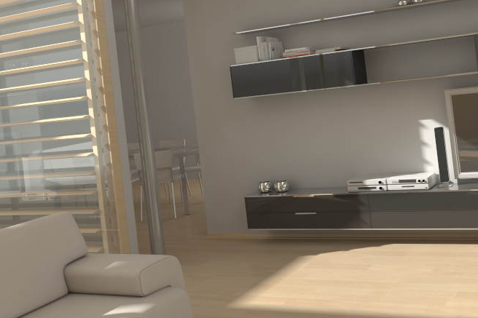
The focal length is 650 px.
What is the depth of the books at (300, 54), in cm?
574.4
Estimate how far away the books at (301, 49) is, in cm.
575.2
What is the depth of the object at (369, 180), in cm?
551.4
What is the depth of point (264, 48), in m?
5.92
